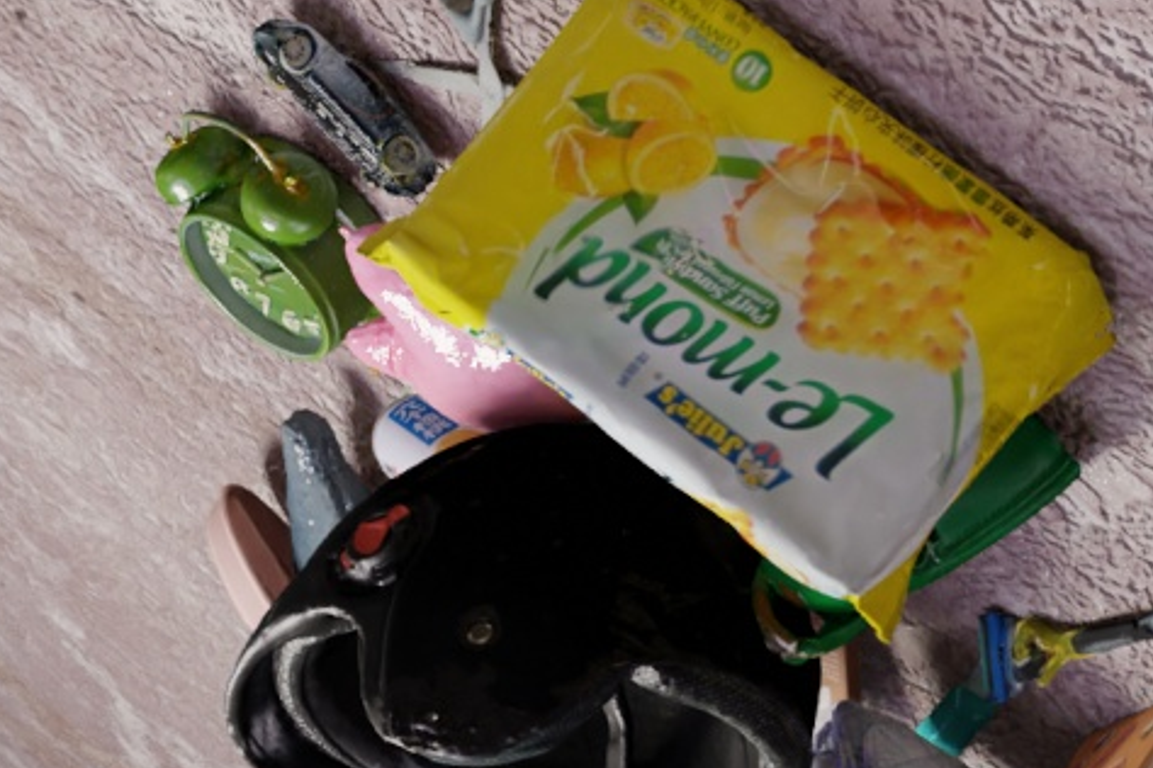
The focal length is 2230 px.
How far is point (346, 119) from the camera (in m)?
1.008
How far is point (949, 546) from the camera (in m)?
0.877
